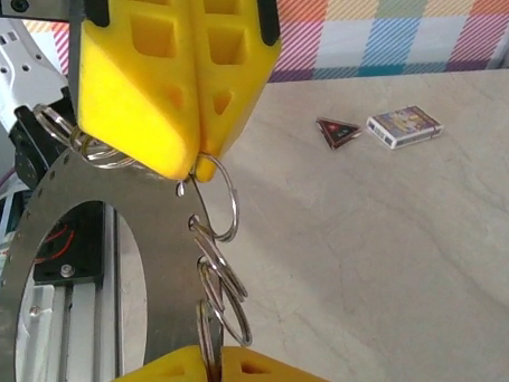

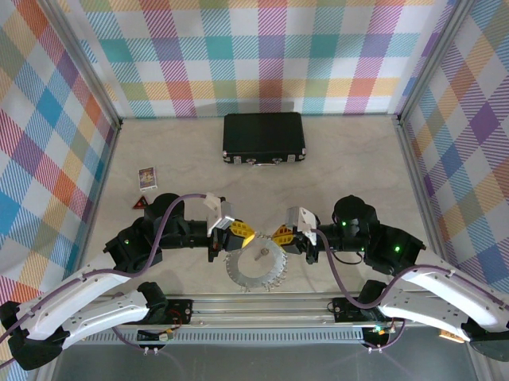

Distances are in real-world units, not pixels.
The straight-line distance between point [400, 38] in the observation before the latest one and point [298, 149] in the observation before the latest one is 14 in.
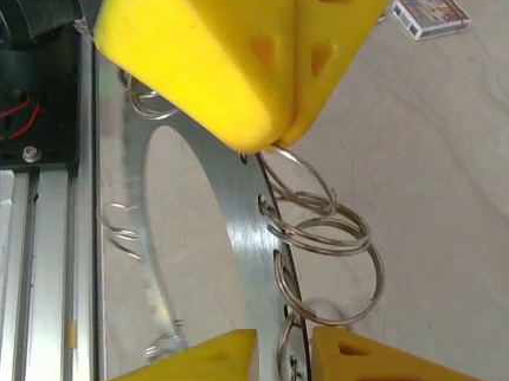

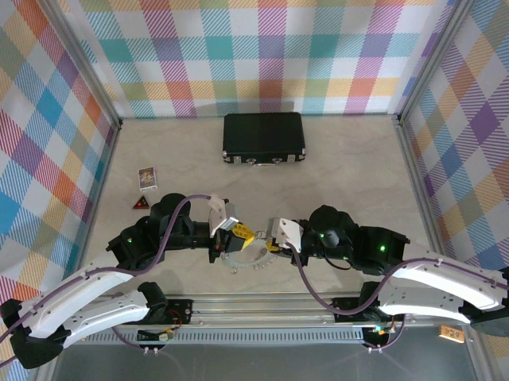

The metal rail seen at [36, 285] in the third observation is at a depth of 14 in.
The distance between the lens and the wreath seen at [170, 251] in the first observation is 4 in.
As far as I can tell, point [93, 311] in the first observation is 16 in from the camera.
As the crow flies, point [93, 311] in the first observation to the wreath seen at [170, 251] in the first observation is 13 in.
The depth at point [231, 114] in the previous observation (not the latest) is 3 in.
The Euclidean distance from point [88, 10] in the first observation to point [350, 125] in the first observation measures 23 in.
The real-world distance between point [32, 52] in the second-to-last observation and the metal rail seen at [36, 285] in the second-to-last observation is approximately 7 in.
